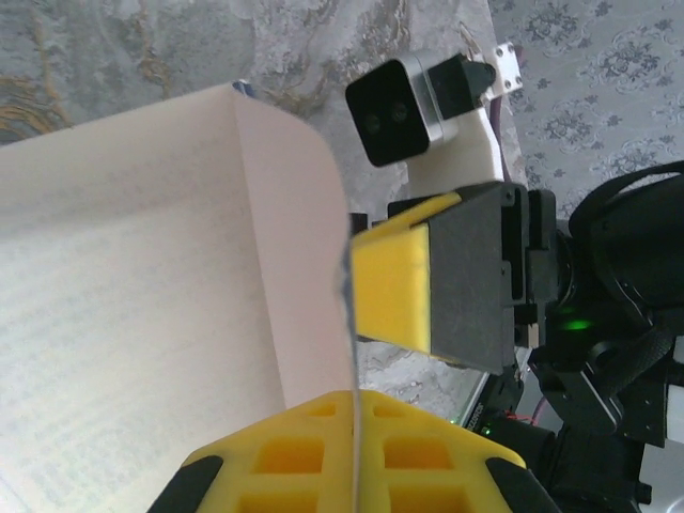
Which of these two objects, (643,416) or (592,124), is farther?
(592,124)

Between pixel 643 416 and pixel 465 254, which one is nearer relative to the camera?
pixel 465 254

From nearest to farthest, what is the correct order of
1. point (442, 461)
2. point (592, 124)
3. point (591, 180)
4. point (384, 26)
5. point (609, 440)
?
1. point (442, 461)
2. point (384, 26)
3. point (609, 440)
4. point (592, 124)
5. point (591, 180)

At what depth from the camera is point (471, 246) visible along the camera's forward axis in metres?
0.125

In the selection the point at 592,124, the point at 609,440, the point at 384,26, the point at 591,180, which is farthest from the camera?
the point at 591,180

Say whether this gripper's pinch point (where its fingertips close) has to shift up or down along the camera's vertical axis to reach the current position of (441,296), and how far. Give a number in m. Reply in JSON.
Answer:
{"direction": "up", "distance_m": 0.024}

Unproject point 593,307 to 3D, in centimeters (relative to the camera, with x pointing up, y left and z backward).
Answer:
(-2.1, -10.5, -17.6)

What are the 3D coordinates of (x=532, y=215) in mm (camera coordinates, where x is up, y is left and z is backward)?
(15, -68, -154)

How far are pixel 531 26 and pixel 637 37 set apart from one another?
0.100 metres

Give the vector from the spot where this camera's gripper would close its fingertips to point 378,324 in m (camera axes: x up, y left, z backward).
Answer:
(0.016, -0.008, -0.024)

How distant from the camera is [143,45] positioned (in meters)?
0.169

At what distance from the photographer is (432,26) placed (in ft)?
1.063

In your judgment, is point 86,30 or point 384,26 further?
point 384,26

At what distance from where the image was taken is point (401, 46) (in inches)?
11.65

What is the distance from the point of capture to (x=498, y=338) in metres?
0.133

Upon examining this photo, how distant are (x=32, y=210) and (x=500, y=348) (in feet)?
0.541

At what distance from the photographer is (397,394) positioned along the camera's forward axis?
0.312 meters

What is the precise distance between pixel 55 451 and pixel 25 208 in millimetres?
84

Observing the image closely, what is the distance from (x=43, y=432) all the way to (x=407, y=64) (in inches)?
7.26

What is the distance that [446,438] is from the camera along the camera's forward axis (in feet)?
0.229

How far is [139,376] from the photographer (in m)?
0.161

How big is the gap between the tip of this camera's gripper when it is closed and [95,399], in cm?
11.2

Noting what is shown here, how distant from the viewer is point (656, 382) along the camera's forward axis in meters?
0.203

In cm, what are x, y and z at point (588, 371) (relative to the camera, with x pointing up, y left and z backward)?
(-4.9, -10.4, -17.9)

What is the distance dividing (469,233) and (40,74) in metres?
0.156

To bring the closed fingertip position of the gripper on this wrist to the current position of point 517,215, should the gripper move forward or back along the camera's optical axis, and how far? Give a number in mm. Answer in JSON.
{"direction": "forward", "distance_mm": 53}
